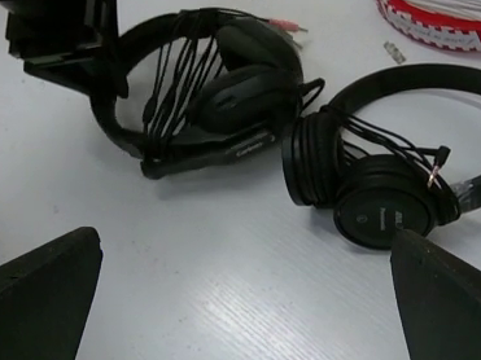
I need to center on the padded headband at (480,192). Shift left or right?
right
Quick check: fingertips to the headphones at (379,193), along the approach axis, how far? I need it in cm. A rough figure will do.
12 cm
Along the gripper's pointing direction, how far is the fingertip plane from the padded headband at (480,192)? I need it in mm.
123 mm
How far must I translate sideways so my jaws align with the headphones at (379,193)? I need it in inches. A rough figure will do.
right: 3 in
